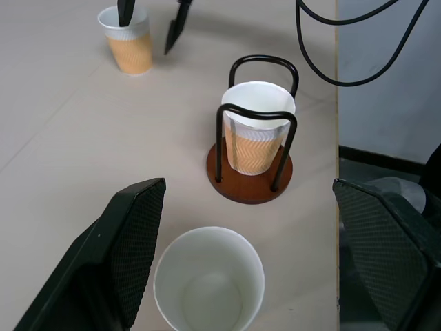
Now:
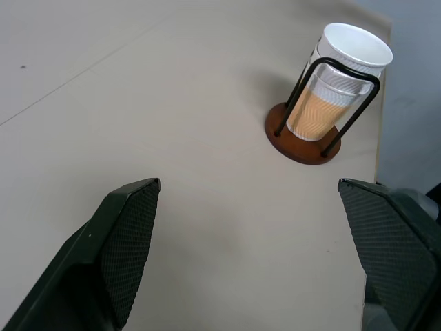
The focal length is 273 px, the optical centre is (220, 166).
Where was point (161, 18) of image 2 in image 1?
[87, 77]
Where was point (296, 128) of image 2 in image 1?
[238, 167]
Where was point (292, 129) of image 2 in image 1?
[235, 167]
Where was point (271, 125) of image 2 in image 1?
[211, 170]
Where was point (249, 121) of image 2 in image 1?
[190, 169]
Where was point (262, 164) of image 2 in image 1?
[209, 218]
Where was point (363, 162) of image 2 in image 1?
[322, 180]
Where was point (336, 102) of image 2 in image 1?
[262, 138]
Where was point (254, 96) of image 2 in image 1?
[193, 137]
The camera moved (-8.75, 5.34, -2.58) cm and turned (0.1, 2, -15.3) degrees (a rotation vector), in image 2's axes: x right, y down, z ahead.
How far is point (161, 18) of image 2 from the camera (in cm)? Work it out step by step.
Match in image 1: (87, 77)
Lens distortion: small
Without the rotation = (87, 77) rotated by (-0.1, -2, 15.3) degrees = (104, 42)
Parallax in x = 104 - 161 = -57 px
Pixels from centre = 104 - 220 = -116 px
Depth = (focal length · move right - pixels from centre · move ahead) / parallax = (273 · (-8.75) - (-116) · (-2.58)) / (-57) = (-2388.75 - 299.28) / (-57) = -2688.03 / (-57) = 47.2 cm
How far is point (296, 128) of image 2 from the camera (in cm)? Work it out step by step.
Match in image 1: (238, 167)
Lens distortion: small
Without the rotation = (238, 167) rotated by (-0.1, -2, 15.3) degrees = (228, 171)
Parallax in x = 228 - 296 = -68 px
Pixels from centre = 228 - 220 = 8 px
Depth = (focal length · move right - pixels from centre · move ahead) / parallax = (273 · (-8.75) - 8 · (-2.58)) / (-68) = (-2388.75 - (-20.64)) / (-68) = -2368.11 / (-68) = 34.8 cm
